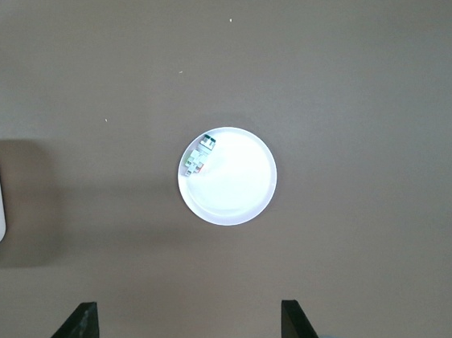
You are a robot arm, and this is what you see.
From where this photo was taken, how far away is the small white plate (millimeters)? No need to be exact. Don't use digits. five hundred ninety-nine millimetres
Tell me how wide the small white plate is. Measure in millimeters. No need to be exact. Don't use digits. one hundred eighty-three millimetres
